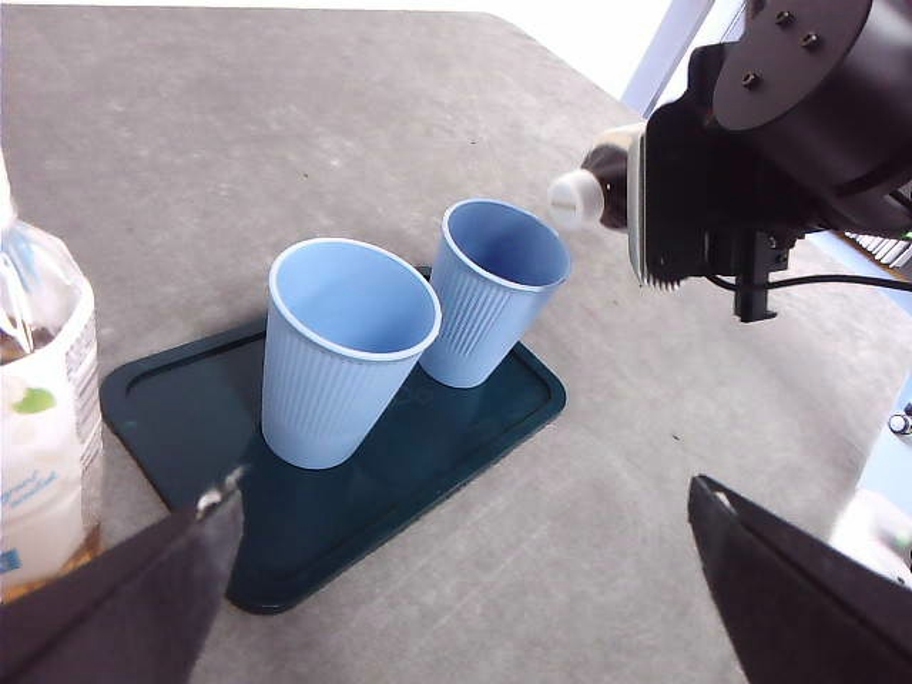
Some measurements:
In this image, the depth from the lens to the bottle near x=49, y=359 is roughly 6.8 inches.
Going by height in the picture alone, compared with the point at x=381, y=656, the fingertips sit higher.
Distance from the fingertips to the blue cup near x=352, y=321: 10.3 inches.
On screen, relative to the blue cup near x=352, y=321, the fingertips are lower.
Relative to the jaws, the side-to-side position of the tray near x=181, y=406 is 6.4 inches to the left.
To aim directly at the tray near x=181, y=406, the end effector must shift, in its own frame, down.
